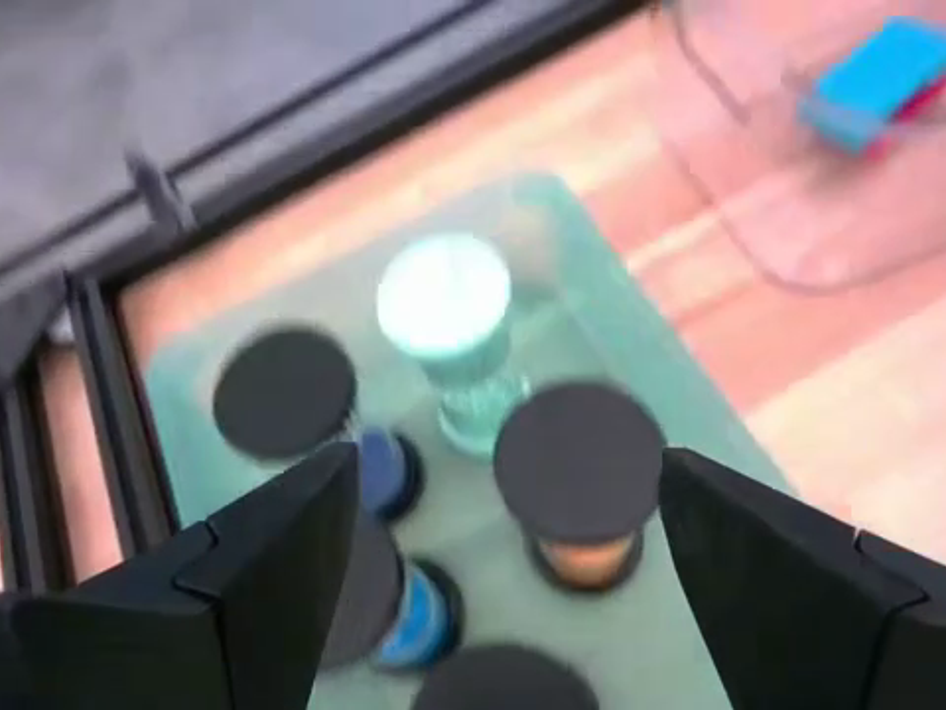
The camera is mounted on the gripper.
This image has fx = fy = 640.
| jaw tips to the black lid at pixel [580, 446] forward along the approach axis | 5.8 cm |
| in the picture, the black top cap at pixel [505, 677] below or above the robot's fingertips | below |
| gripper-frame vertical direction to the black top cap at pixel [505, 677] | down |
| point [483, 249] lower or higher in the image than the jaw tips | higher |
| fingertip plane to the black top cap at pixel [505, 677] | 2.0 cm |
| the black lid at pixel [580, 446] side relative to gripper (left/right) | right |
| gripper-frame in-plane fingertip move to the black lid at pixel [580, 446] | right by 2.6 cm, then down by 2.5 cm |
